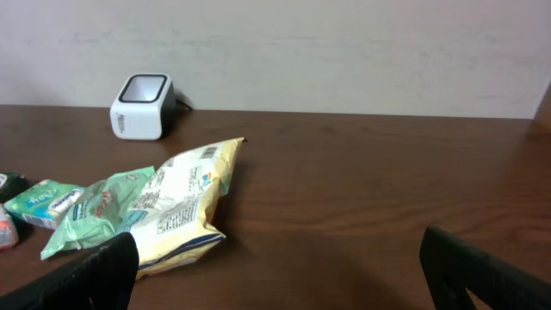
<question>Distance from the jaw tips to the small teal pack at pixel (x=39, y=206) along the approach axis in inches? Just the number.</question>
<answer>7.1</answer>
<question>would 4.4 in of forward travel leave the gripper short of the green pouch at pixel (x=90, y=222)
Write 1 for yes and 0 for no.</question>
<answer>1</answer>
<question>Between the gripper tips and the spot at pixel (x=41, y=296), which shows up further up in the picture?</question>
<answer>the gripper tips</answer>
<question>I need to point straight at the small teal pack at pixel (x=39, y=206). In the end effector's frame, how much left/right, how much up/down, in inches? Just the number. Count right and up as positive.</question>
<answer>-10.2, -4.3</answer>
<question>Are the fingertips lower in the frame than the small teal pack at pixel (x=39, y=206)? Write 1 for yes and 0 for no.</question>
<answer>1</answer>
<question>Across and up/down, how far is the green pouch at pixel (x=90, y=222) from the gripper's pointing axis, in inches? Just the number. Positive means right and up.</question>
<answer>-7.2, -4.2</answer>
